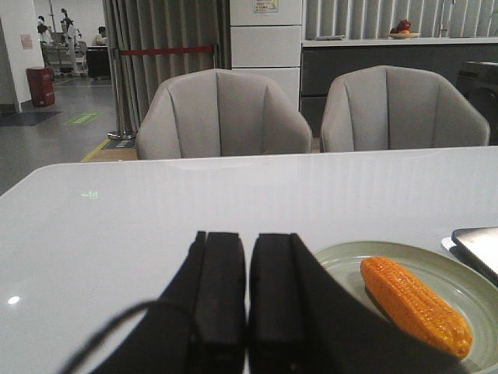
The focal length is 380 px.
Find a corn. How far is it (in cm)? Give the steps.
Pixel: (415, 308)
Edge pixels: (361, 263), (468, 352)
Size in the image = √((468 - 361)² + (352 - 263)²) = 139 px
Real size ≈ 12.5 cm
Depth = focal length · real size / size in the image = 380 · 12.5 / 139 = 34.2 cm
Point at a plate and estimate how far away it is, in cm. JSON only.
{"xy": [468, 291], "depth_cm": 39.0}
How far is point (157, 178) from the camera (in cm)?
75.3
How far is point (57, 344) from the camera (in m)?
0.358
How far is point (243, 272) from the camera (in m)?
0.092
